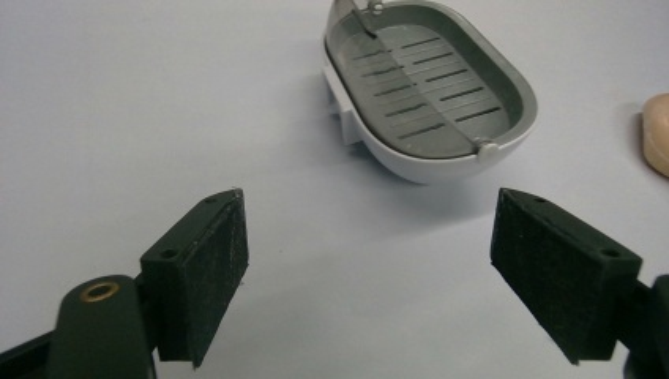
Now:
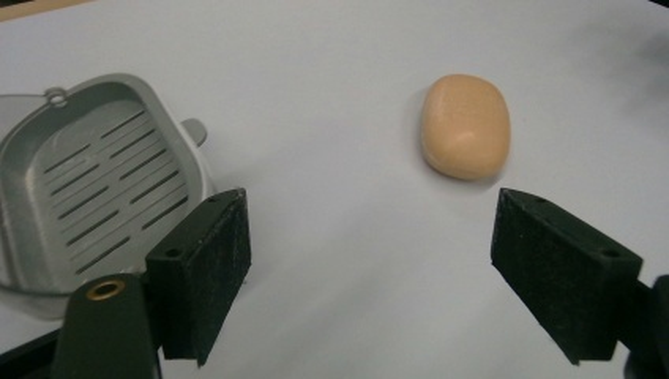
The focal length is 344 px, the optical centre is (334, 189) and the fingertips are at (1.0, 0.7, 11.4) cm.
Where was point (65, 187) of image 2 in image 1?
[375, 74]
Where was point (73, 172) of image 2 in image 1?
[380, 66]
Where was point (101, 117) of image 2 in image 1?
[400, 33]
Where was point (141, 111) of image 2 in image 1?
[437, 37]
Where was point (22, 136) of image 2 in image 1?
[342, 27]
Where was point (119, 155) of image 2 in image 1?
[421, 63]
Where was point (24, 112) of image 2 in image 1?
[351, 9]
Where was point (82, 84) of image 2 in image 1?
[397, 2]
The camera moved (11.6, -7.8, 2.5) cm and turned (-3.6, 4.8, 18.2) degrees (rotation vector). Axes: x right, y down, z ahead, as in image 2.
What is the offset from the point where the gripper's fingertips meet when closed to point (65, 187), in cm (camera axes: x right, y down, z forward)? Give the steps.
In image 1: (375, 74)
Lens distortion: small
Without the rotation = (375, 74) rotated by (3.6, -4.8, -18.2) degrees = (305, 47)
Shift in x = 305 − 65 = 240 px
Pixels from centre = 305 − 334 = -29 px
Depth = (focal length × move right − pixels from centre × move ahead) / shift = (344 × 11.6 − (-29) × 2.5) / 240 = (3990.4 − (-72.5)) / 240 = 4062.9 / 240 = 16.9 cm
Right of the camera ≈ -13.4 cm
Down from the camera ≈ -0.1 cm
Offset = (right, down, depth) − fingertips = (-13.4, -0.1, 16.9) − (1.0, 0.7, 11.4) = (-14.4, -0.8, 5.5) cm
Would closing now pinch that exact spot? no
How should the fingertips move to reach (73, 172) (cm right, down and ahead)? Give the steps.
In image 1: (380, 66)
Lens distortion: small
Without the rotation = (380, 66) rotated by (3.6, -4.8, -18.2) degrees = (307, 38)
Shift in x = 307 − 73 = 234 px
Pixels from centre = 307 − 334 = -27 px
Depth = (focal length × move right − pixels from centre × move ahead) / shift = (344 × 11.6 − (-27) × 2.5) / 234 = (3990.4 − (-67.5)) / 234 = 4057.9 / 234 = 17.3 cm
Right of the camera ≈ -13.3 cm
Down from the camera ≈ -0.9 cm
Offset = (right, down, depth) − fingertips = (-13.3, -0.9, 17.3) − (1.0, 0.7, 11.4) = (-14.3, -1.6, 5.9) cm
Would closing now pinch that exact spot? no
